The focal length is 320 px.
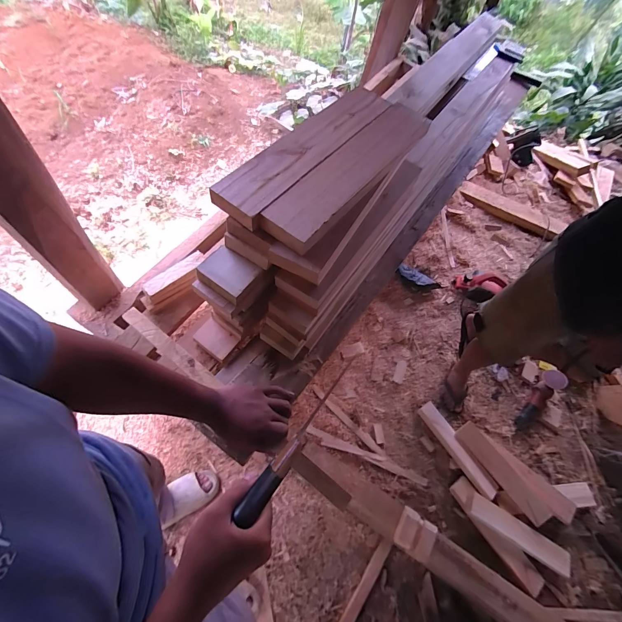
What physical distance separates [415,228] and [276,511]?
1.060m

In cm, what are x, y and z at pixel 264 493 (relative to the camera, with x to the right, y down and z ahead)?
(-5.8, 22.9, 39.5)

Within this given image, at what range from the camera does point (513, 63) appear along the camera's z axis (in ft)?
3.431

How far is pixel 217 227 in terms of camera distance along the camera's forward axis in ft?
2.682

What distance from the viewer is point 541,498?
46.95 inches

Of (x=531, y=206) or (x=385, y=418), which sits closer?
(x=385, y=418)

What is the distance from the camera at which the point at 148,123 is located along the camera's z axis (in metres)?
2.284

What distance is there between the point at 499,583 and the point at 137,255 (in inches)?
95.76

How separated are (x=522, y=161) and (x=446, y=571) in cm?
222.5

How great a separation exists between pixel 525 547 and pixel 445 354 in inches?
29.19

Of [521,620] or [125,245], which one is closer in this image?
[521,620]

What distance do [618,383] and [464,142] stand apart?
126.0cm

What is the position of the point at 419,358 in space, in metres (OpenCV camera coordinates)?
(0.504, 0.221, 1.465)

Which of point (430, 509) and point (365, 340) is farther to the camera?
point (365, 340)

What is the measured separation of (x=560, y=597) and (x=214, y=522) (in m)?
1.484

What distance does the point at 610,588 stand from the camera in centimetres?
114.5

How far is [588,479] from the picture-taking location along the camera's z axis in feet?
4.243

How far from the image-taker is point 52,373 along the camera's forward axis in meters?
0.372

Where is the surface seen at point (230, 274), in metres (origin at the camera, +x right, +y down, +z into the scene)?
(-0.122, -0.056, 0.483)

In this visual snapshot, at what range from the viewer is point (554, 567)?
3.629ft

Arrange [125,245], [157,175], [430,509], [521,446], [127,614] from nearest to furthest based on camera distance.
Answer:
[127,614]
[430,509]
[521,446]
[125,245]
[157,175]

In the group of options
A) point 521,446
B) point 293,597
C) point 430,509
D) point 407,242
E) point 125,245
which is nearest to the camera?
point 407,242

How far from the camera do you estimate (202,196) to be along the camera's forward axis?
238.6 centimetres
